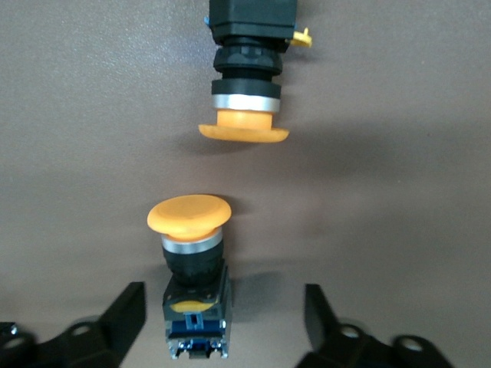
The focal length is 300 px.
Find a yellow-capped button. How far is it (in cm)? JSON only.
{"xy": [192, 218], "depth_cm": 12.7}
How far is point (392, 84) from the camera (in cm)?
14.0
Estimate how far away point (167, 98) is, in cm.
14.4
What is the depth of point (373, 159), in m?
0.15
